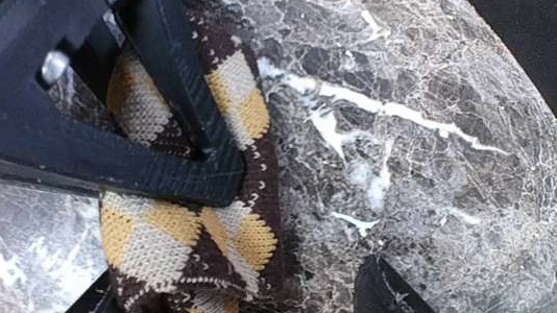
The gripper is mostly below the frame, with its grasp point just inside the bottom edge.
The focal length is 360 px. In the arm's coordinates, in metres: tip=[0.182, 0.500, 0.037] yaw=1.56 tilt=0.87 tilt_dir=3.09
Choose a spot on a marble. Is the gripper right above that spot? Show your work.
Marble: pixel (426, 157)
Spot straight below the gripper: (249, 302)
Gap right in the image: about 0.070 m
Gap up in the image: about 0.049 m
Image right, in the arm's axes = (cos(yaw), sin(yaw)) = (cos(1.56), sin(1.56)) = (0.011, 1.000)
Image up, in the arm's axes = (-sin(yaw), cos(yaw)) = (-1.000, 0.011)
Move = gap right * image right + gap up * image up = 0.070 * (0.011, 1.000) + 0.049 * (-1.000, 0.011) = (-0.048, 0.071) m
Goal = tip + move = (0.182, 0.500) + (-0.048, 0.071) = (0.134, 0.571) m
Length of the move = sqrt((-0.048)^2 + 0.071^2) = 0.086 m
Lined up (within 0.02 m)? 0.086 >= 0.02, so no
